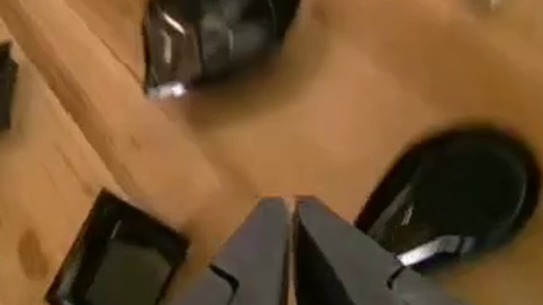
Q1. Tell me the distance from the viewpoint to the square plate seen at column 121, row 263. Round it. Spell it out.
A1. Twenty-seven centimetres.

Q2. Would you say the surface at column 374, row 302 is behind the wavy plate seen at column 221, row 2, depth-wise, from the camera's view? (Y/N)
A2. N.

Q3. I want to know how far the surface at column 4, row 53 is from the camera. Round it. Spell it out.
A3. Thirty-five centimetres.

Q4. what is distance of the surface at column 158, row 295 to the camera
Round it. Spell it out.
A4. Twenty-five centimetres.

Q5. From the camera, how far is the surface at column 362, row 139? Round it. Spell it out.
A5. Twenty-five centimetres.

